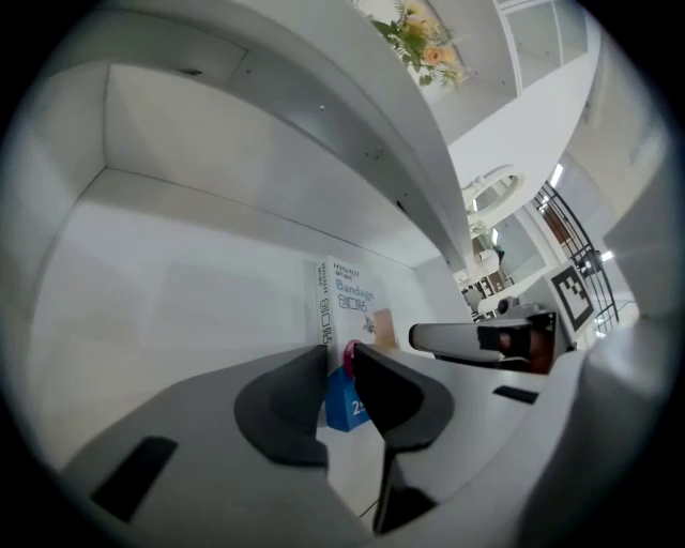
Estimate the distance that separates the box at pixel (348, 305) and the spot at (283, 295). Answer in m. No need to be exact. Return JSON.
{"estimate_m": 0.05}
Which of the spot at (303, 268) or the spot at (283, 295) is the shorter distance from the camera? Return JSON.
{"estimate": "spot at (283, 295)"}
I want to know how far the box at pixel (348, 305) is from the camera. Answer in m. No need to be exact. Return JSON.
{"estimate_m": 0.13}
I want the one farther from the camera, the spot at (410, 217) or the spot at (197, 255). Return JSON.
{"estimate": "spot at (410, 217)"}
Please compare the spot at (380, 245) and the spot at (319, 335) and say which is nearer to the camera. Return JSON.
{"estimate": "spot at (319, 335)"}
What depth would a depth sensor at the camera report for the spot at (429, 307), in m? No need to be exact. Return JSON.
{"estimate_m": 0.34}
